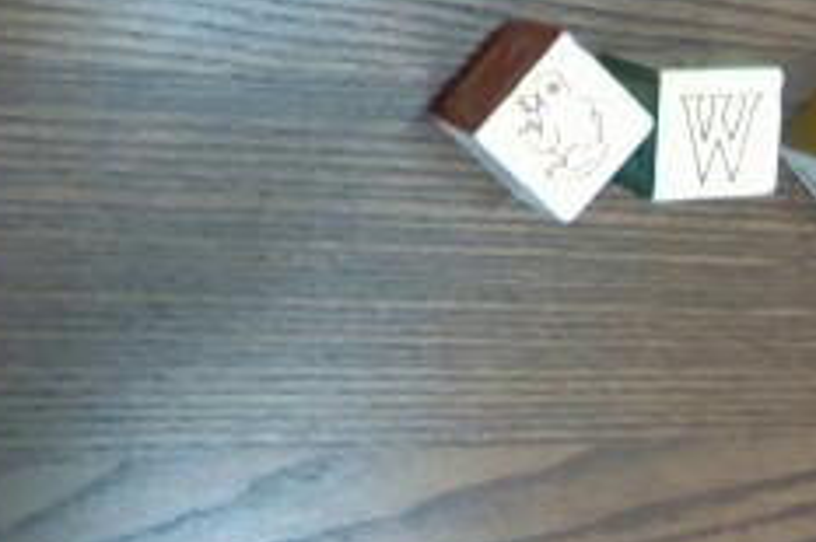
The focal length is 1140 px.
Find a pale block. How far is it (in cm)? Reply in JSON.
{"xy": [705, 159], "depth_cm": 25.0}
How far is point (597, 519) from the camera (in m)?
0.295
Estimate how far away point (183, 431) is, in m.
0.264
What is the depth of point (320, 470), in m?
0.274
